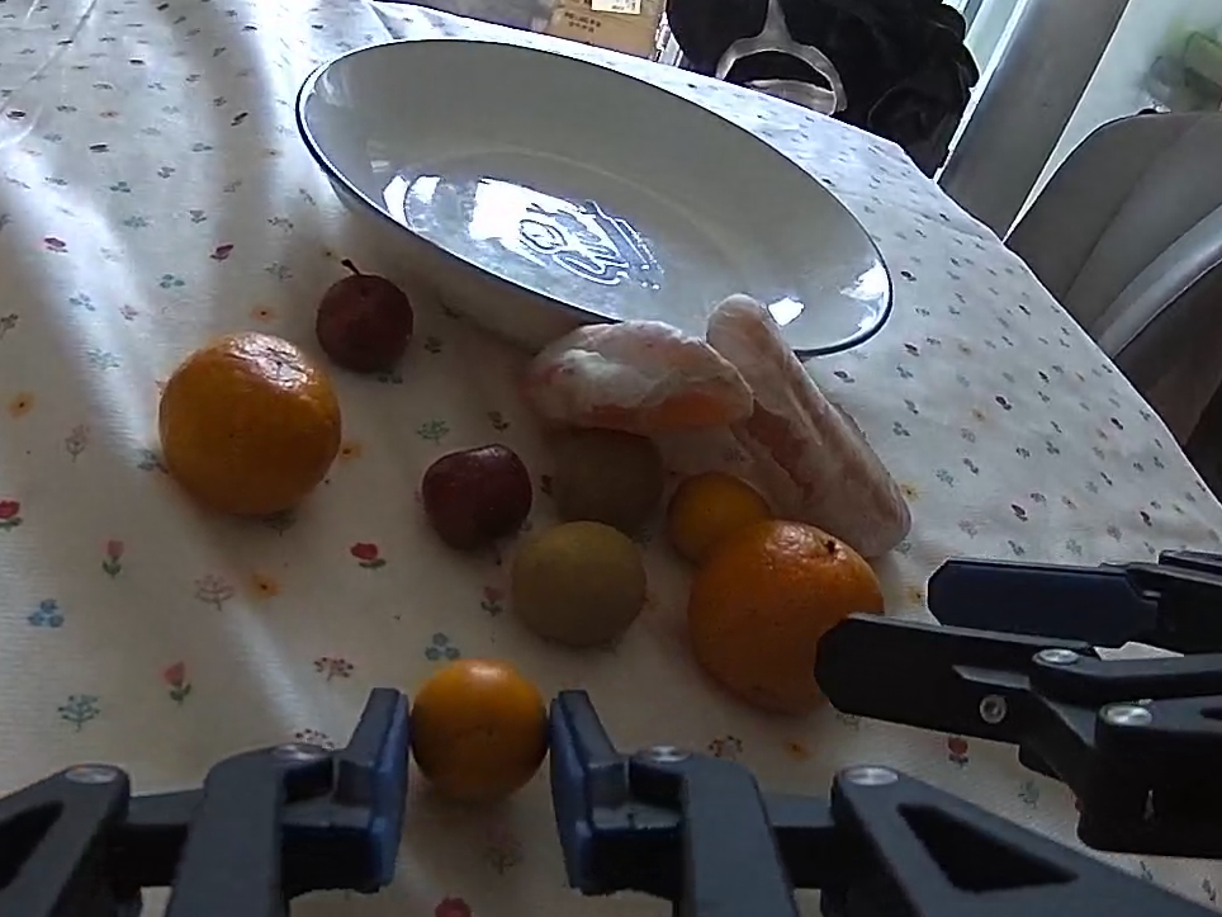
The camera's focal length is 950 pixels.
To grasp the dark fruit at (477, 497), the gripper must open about 2.4 cm.
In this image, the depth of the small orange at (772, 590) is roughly 18.9 cm.
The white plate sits 34.7 cm from the camera.
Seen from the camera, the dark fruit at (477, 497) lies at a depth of 20.4 cm.
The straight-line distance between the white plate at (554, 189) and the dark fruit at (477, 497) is 18.6 cm.
